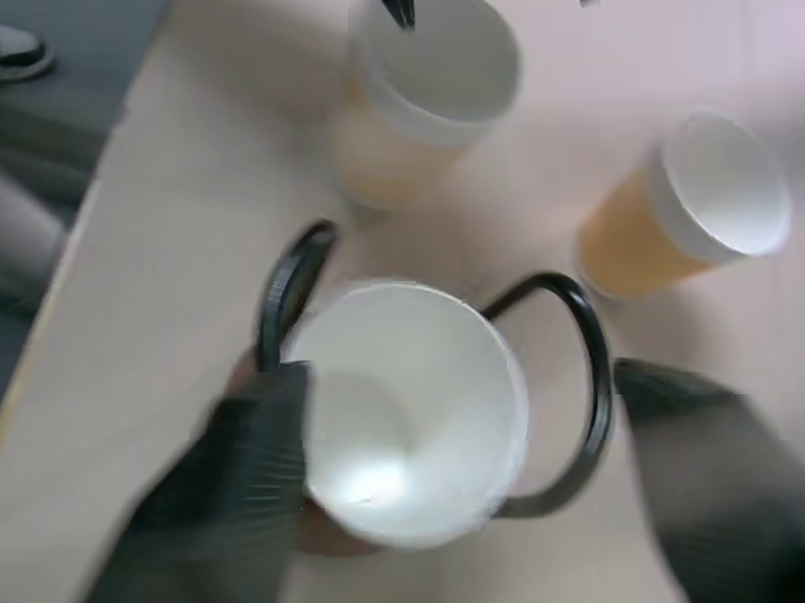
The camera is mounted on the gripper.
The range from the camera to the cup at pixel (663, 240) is 10.4 inches.
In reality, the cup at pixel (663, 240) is 2.5 inches wide.
